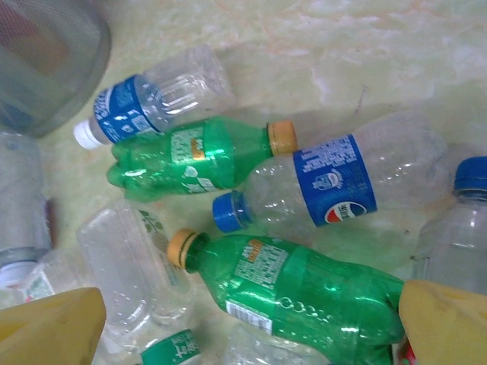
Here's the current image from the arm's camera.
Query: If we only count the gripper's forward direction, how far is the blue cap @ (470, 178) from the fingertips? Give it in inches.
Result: 3.7 in.
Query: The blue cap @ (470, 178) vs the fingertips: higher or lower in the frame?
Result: Higher.
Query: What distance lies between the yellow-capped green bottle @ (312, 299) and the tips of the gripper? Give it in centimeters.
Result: 8.7 cm.
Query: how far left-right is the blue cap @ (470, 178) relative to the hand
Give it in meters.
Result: Right by 0.134 m.
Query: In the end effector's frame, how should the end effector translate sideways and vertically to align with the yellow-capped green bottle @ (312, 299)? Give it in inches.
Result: Right by 1.4 in, then down by 2.3 in.
